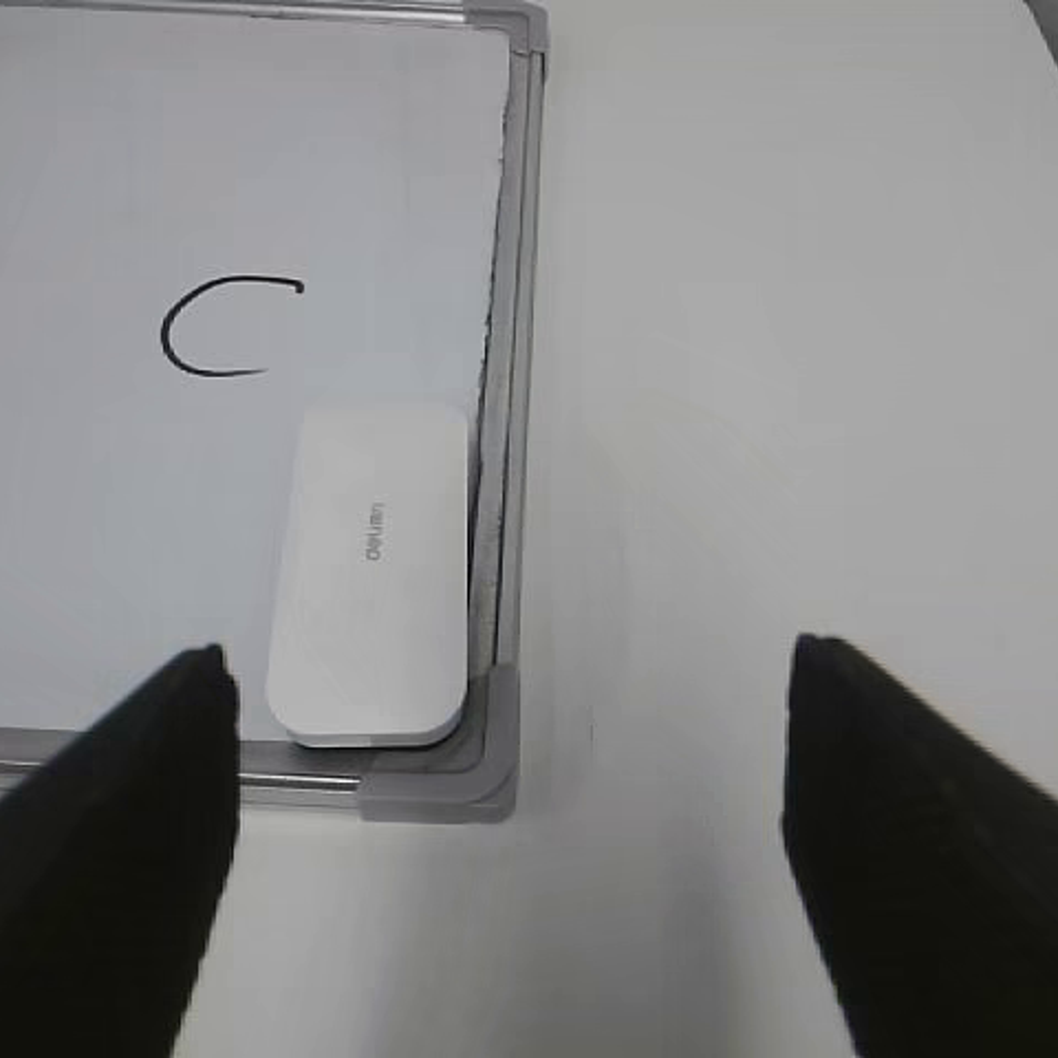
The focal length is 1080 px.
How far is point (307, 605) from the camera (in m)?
0.386
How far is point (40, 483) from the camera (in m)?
0.419
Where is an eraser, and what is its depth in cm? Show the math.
Pixel: (371, 574)
Edges: (279, 571), (466, 576)
Size in the image = sqrt((466 - 279)**2 + (576 - 571)**2) = 187 px
Actual size ~ 6.8 cm
Distance = focal length * actual size / size in the image = 1080 * 6.8 / 187 = 39.3 cm
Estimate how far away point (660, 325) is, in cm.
49.0
